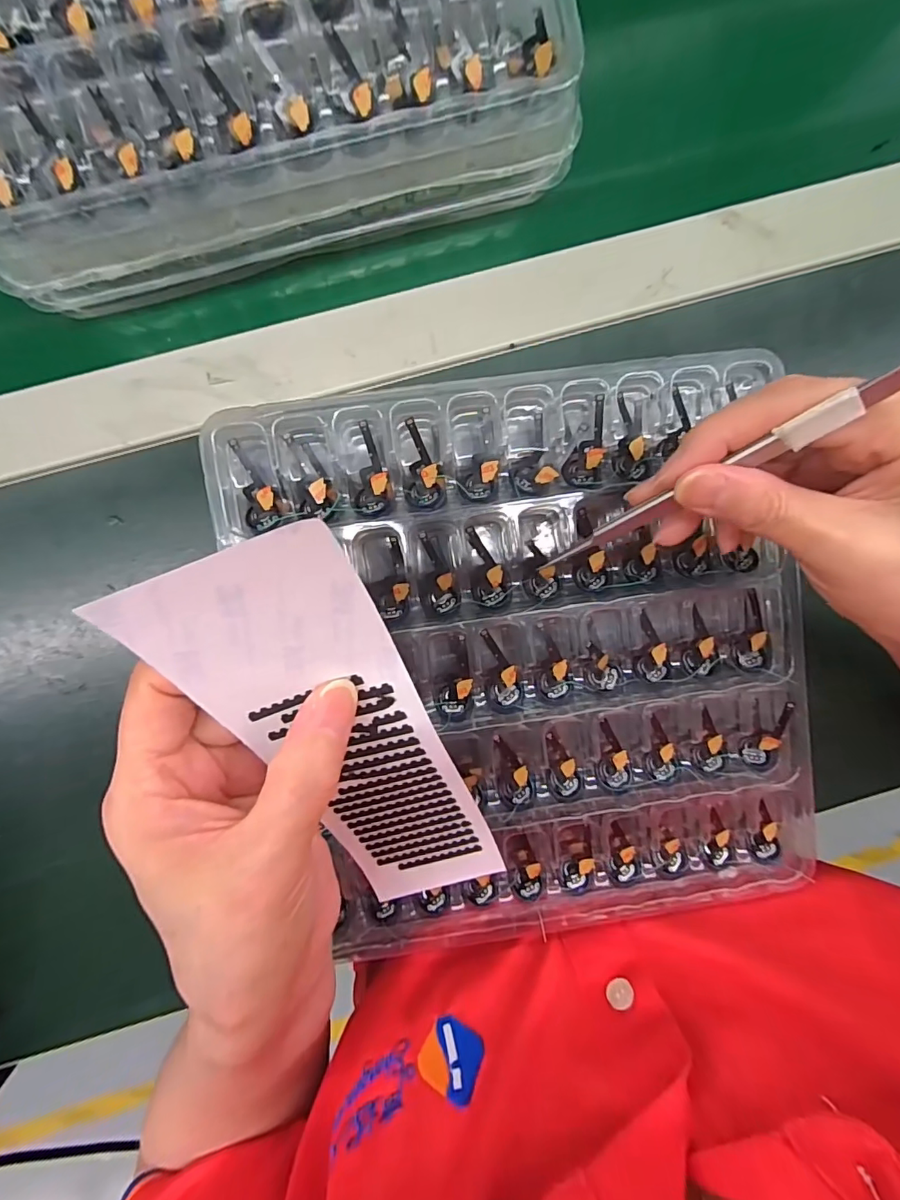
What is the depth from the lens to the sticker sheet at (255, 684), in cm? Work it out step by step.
Edge pixels: (181, 567), (505, 869)
Actual span across the line of sight ≈ 15.6 cm
Span in pixels = √((505 − 181)² + (869 − 567)²) = 443 px
Focal length ≈ 500 px
Depth = focal length × actual span / span in pixels = 500 × 15.6 / 443 = 17.6 cm
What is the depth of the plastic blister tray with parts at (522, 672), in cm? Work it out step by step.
Edge pixels: (199, 455), (782, 374)
Actual span across the line of sight ≈ 27.3 cm
Span in pixels = √((782 − 199)² + (455 − 374)²) = 589 px
Depth = focal length × actual span / span in pixels = 500 × 27.3 / 589 = 23.2 cm
